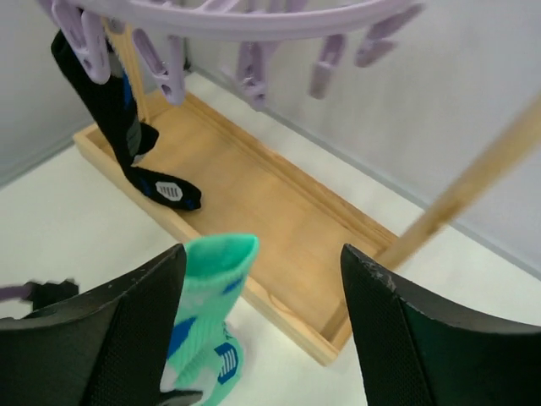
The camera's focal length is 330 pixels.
The surface at (459, 151) is at a depth of 0.58 metres.
The photo places the surface at (57, 313) at a depth of 0.07 metres.
The depth of the surface at (52, 179) is 0.59 metres.
The surface at (46, 167) is at a depth of 0.60 metres.
The direct distance between the surface at (57, 313) and the surface at (417, 167) works out to 0.68 metres.
The distance from the camera to the surface at (417, 167) comes out to 0.65 metres.
